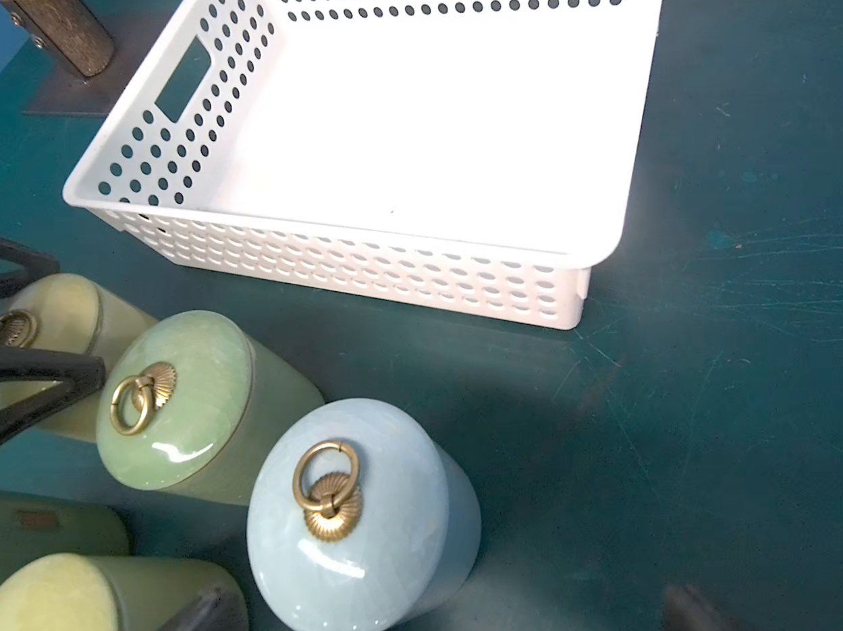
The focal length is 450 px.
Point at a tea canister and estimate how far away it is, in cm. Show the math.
Location: (364, 506)
Endpoints: (309, 414), (403, 620)
Apparent size = √((403 − 309)² + (620 − 414)²) = 226 px
Actual size ≈ 8.0 cm
Depth = focal length × actual size ÷ apparent size = 450 × 8.0 ÷ 226 = 15.9 cm
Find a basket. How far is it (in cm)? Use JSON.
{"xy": [369, 138], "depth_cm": 36.0}
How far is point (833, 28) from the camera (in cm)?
30.1
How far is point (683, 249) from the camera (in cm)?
26.9
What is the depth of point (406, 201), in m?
0.33
